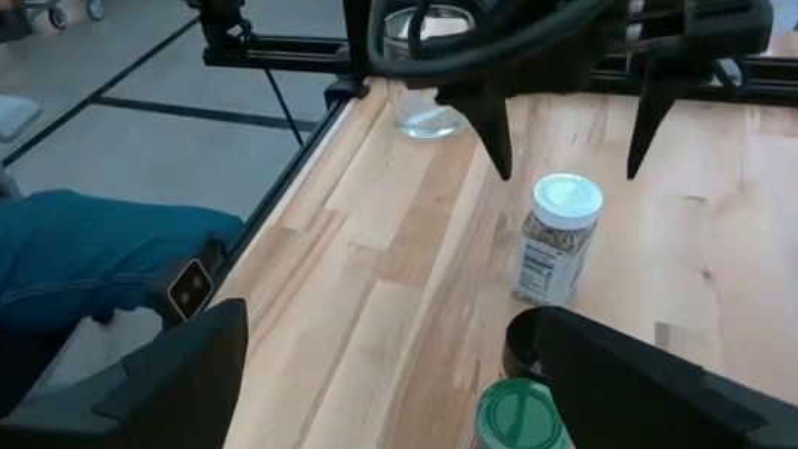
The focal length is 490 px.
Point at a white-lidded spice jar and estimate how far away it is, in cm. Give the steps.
Position in the image: (568, 197)
Opposite edges: (523, 230), (587, 248)
Size in pixels = √((587 - 523)² + (248 - 230)²) = 66 px
Real size ≈ 4.5 cm
Depth = focal length · real size / size in pixels = 490 · 4.5 / 66 = 33.4 cm
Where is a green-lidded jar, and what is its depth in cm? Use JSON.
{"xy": [521, 443], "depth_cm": 22.9}
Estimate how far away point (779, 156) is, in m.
0.483
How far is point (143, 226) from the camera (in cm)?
70.7
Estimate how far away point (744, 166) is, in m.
0.482
